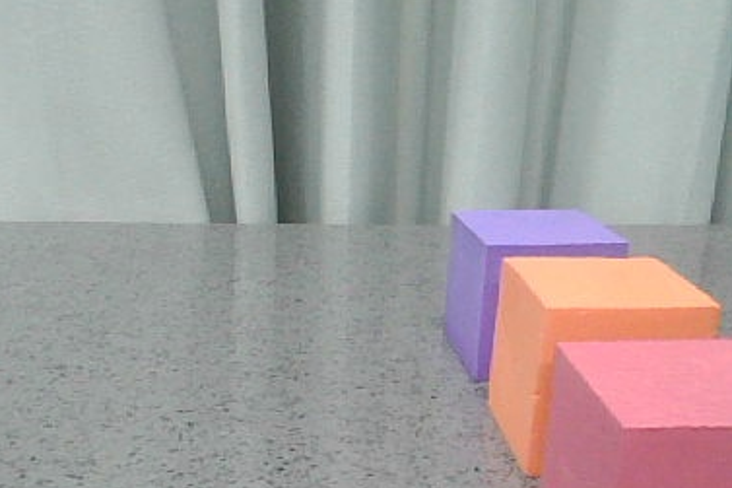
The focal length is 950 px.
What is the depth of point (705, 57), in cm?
62.6
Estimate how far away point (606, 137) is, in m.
0.655
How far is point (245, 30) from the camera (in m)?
0.575
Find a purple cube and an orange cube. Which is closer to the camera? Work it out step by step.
Purple cube: pixel (490, 236), depth ≈ 38.8 cm
Orange cube: pixel (554, 298), depth ≈ 30.9 cm
Comparison: 30.9 < 38.8
Closer to the camera: orange cube
